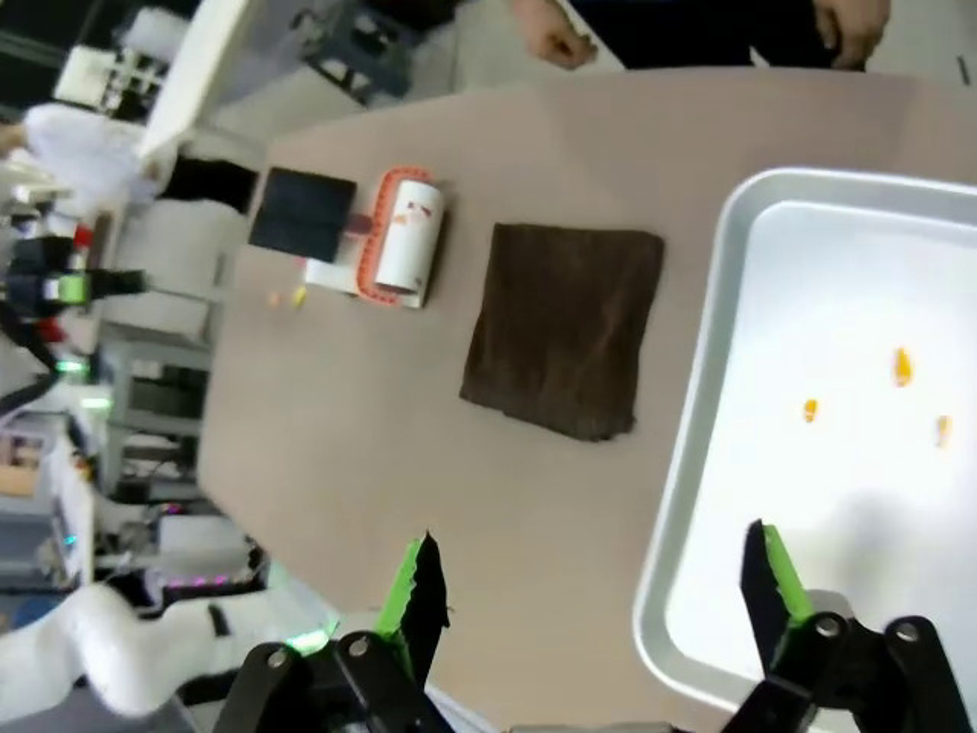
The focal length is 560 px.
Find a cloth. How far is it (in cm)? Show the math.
Pixel: (568, 297)
Endpoints: (544, 426), (578, 231)
Apparent size = sqrt((578 - 544)^2 + (426 - 231)^2) = 198 px
True size: about 15.8 cm
Distance from the camera = focal length * true size / apparent size = 560 * 15.8 / 198 = 44.7 cm
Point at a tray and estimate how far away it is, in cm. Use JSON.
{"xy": [840, 271], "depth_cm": 30.7}
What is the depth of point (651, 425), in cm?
38.4
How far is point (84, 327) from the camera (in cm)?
169.6
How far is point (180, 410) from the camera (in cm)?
220.1
